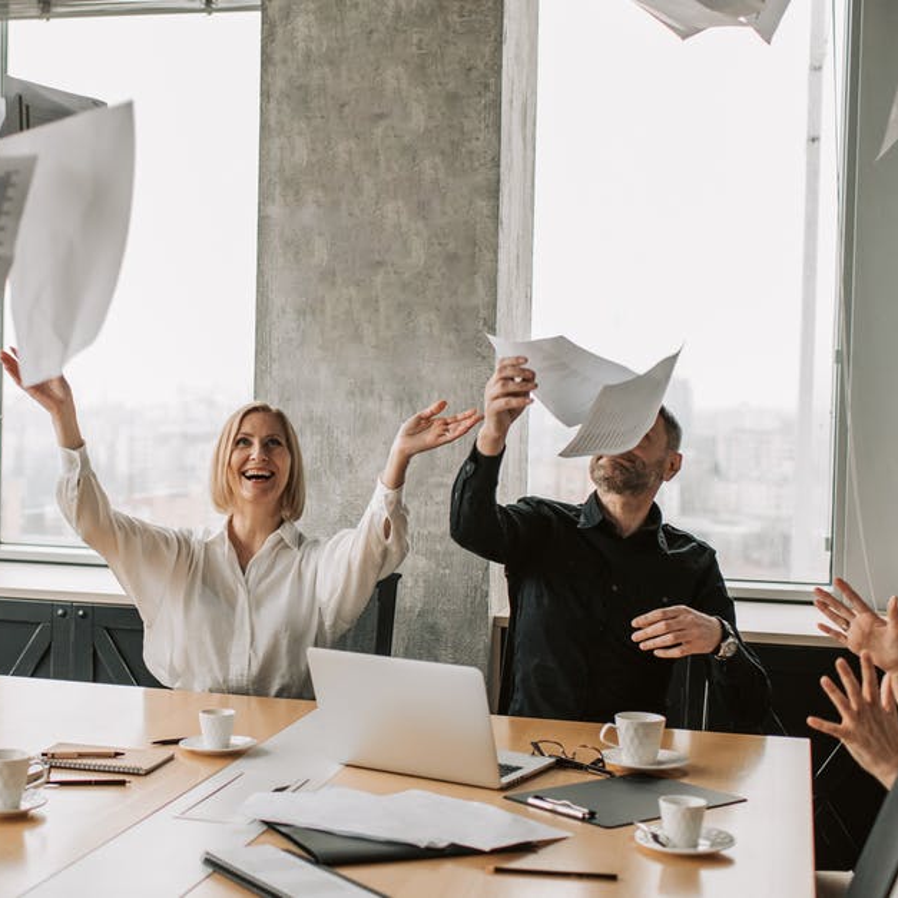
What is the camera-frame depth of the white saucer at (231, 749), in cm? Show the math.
Opposite edges: (178, 746), (257, 745)
Real size across the view ≈ 13.8 cm
Size in the image = √((257 - 178)² + (746 - 745)²) = 79 px
Focal length ≈ 1380 px
Depth = focal length · real size / size in the image = 1380 · 13.8 / 79 = 241.1 cm
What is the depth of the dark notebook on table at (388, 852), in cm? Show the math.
Opposite edges: (267, 825), (538, 846)
Real size across the view ≈ 36.2 cm
Size in the image = √((538 - 267)² + (846 - 825)²) = 272 px
Depth = focal length · real size / size in the image = 1380 · 36.2 / 272 = 183.7 cm
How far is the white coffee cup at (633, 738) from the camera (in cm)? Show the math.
Opposite edges: (599, 737), (664, 737)
Real size across the view ≈ 10.7 cm
Size in the image = 664 - 599 = 65 px
Depth = focal length · real size / size in the image = 1380 · 10.7 / 65 = 227.2 cm
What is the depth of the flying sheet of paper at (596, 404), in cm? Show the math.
Opposite edges: (488, 339), (678, 360)
Real size across the view ≈ 32.2 cm
Size in the image = √((678 - 488)² + (360 - 339)²) = 191 px
Depth = focal length · real size / size in the image = 1380 · 32.2 / 191 = 232.6 cm
